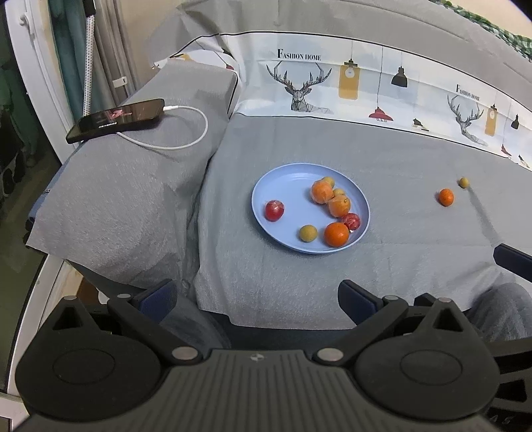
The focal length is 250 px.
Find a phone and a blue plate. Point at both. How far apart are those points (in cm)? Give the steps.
Phone: pixel (143, 114), depth ≈ 30.5 cm
Blue plate: pixel (289, 183), depth ≈ 44.5 cm
Gap in the image plane ≈ 23.7 cm
Depth gap = 44.5 - 30.5 = 14.0 cm
Total distance = sqrt(gap in the image plane^2 + depth gap^2) = sqrt(23.7^2 + 14.0^2) = 27.5 cm
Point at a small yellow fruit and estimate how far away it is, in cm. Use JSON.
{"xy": [307, 233], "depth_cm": 36.3}
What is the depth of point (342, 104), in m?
0.65
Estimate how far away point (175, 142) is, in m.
0.33
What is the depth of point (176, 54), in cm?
58.1
